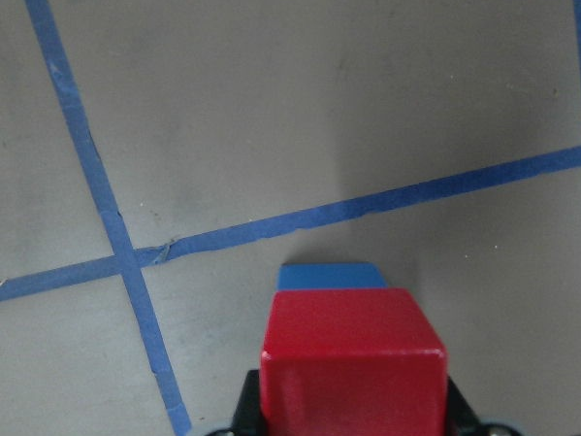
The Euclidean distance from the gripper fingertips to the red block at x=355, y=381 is 5 centimeters.
